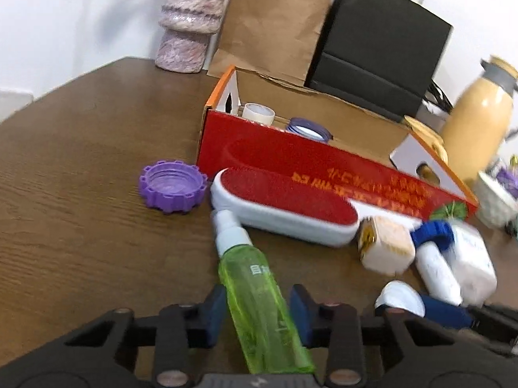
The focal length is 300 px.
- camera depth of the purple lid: 227 mm
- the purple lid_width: 55 mm
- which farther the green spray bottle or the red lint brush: The red lint brush
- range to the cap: 191 mm
